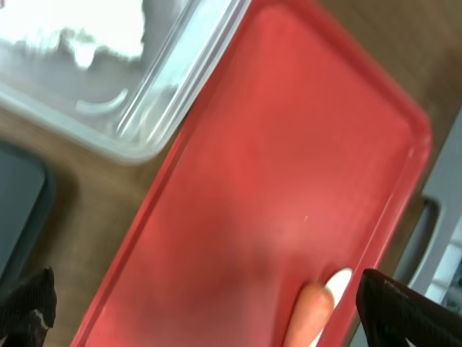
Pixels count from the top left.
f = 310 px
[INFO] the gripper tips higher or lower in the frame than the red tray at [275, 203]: lower
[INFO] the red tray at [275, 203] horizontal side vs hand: right
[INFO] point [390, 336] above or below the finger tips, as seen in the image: below
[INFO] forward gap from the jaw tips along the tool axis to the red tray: 20.6 centimetres
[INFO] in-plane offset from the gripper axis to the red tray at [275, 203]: right 7.0 centimetres, down 9.7 centimetres
